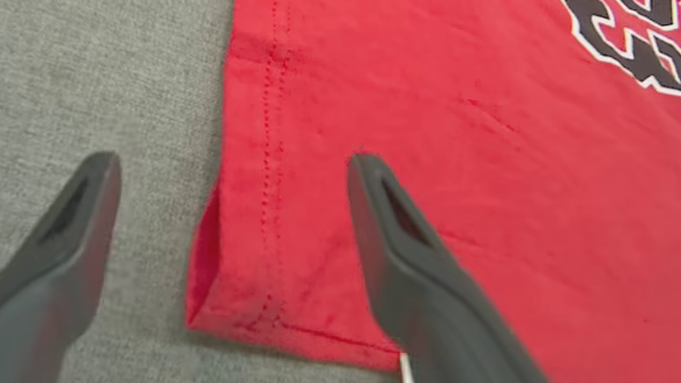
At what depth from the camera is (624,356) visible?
0.639 feet

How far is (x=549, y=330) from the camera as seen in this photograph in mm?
181

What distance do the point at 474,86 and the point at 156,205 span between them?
11.4 centimetres

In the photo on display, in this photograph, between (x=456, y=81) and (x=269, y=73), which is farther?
(x=456, y=81)

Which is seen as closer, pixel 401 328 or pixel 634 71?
pixel 401 328

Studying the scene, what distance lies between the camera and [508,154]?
19.2cm

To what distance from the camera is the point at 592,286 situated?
0.642 feet

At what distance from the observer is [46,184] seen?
0.118m

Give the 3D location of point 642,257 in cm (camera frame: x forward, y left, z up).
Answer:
(21.2, -9.7, -2.1)

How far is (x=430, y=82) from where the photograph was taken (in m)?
0.185

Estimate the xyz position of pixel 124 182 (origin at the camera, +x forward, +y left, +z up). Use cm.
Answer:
(12.8, 5.1, 0.2)

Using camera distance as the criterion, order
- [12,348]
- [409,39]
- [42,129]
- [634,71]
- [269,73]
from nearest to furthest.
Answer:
[12,348]
[42,129]
[269,73]
[409,39]
[634,71]

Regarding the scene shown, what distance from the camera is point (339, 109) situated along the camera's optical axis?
6.37 inches

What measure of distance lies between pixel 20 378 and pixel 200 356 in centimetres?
7.1

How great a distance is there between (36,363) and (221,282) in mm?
52

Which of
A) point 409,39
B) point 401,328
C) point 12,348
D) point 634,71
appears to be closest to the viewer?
point 12,348

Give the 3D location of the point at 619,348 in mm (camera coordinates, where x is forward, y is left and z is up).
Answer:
(194, -82, -47)

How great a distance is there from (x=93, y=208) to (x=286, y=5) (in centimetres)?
10.1

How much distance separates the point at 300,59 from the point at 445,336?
101 millimetres

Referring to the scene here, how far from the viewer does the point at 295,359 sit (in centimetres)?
14.2

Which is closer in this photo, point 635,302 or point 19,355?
point 19,355

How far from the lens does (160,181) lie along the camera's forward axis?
0.433 ft
